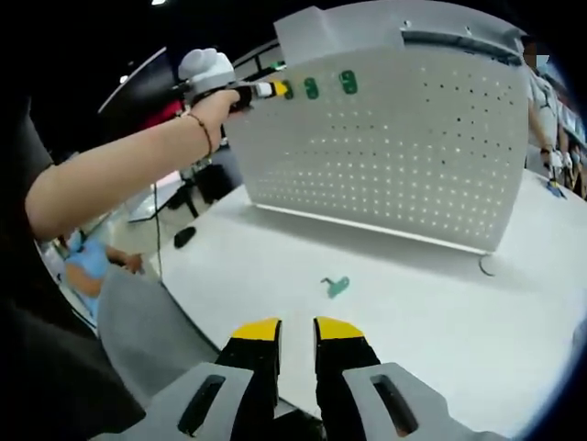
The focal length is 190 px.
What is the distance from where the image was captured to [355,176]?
1.224 ft

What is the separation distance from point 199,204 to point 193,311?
301.0 centimetres

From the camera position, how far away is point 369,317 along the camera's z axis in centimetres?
26.8

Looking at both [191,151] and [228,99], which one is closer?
[191,151]

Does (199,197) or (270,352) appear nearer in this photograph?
(270,352)

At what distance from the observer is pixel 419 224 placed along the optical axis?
1.126ft

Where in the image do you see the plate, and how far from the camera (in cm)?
(404, 147), 27.5 cm

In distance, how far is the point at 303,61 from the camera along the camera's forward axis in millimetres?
1969

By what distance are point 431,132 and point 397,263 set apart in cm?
24.5

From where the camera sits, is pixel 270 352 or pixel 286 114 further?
pixel 286 114

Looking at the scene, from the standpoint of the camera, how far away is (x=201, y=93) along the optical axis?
0.625 feet

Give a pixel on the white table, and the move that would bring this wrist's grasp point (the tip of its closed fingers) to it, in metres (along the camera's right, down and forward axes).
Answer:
(440, 312), offset (0.219, 0.081, 0.099)

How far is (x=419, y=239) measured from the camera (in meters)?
0.360

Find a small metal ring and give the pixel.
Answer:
[484,266]

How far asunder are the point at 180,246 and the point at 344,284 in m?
0.533

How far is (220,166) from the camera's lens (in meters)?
2.575

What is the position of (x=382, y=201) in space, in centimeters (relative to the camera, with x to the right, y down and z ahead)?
(17.4, -5.3, 37.0)

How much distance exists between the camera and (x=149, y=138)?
5.50 inches

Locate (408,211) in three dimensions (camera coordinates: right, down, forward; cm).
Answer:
(22.4, -3.2, 34.5)

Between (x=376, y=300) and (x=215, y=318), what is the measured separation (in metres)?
0.299
